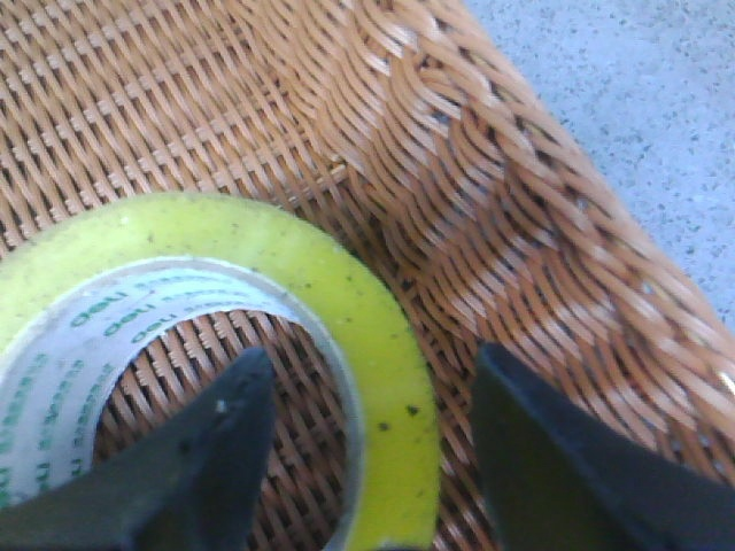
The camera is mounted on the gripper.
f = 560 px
Tell me the distance from the camera to the tape. Answer in a sentence.
The tape appears at a camera distance of 11.8 centimetres.
How far is the brown basket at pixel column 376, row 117 from where the fingertips are? Answer in a sentence.
The brown basket sits 8.3 centimetres from the gripper's fingertips.
what correction lines the end effector up with the tape? horizontal and vertical
Answer in a sentence.
The planar move that aligns the end effector with the tape is 4.5 centimetres to the left and 2.8 centimetres up.
